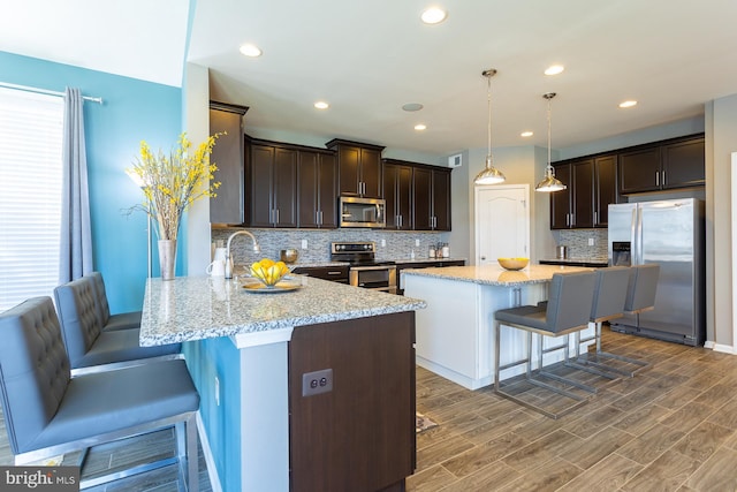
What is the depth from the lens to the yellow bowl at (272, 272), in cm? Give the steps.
Edge pixels: (250, 272), (289, 272)
Real span parallel to the image plane ≈ 20.3 cm
Span in the image = 289 − 250 = 39 px
Focal length ≈ 350 px
Distance from the camera = focal length × real span / span in the image = 350 × 20.3 / 39 = 182.2 cm
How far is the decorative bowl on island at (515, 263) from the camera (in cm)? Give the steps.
Edge pixels: (497, 262), (529, 261)
Real span parallel to the image plane ≈ 29.9 cm
Span in the image = √((529 − 497)² + (262 − 261)²) = 32 px
Distance from the camera = focal length × real span / span in the image = 350 × 29.9 / 32 = 327.0 cm
